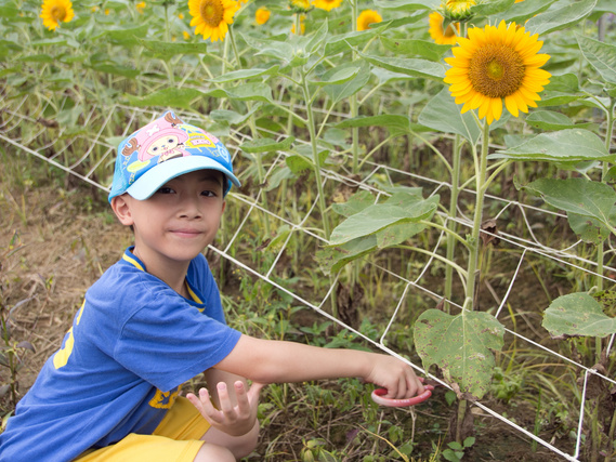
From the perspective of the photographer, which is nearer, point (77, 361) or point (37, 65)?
point (77, 361)

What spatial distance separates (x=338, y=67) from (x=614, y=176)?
2.39ft

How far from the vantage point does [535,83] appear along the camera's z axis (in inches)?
45.1

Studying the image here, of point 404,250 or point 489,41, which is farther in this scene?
point 404,250

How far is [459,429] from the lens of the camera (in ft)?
4.80

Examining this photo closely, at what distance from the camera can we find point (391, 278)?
2.32m

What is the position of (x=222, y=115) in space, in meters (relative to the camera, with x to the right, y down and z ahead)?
(-0.25, -0.34, 1.84)

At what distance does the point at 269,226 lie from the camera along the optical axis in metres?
2.22

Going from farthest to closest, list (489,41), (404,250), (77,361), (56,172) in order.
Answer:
(56,172)
(404,250)
(77,361)
(489,41)

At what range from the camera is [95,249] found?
8.01 feet

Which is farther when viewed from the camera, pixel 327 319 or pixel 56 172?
pixel 56 172

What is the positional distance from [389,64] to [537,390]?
3.49 feet

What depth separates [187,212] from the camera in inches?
51.9

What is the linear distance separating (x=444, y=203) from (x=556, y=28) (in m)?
1.34

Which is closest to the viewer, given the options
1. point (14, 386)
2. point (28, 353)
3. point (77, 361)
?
point (77, 361)

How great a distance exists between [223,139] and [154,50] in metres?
0.62

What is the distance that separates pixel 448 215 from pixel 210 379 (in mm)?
765

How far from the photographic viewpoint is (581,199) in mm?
1239

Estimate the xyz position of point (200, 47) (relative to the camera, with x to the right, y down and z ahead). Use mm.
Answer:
(-313, -538, 1807)

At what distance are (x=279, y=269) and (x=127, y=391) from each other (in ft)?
3.02

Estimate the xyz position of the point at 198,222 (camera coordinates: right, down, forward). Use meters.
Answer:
(-0.23, -0.02, 1.32)

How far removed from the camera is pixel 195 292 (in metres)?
1.56

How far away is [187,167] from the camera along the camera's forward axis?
126 cm
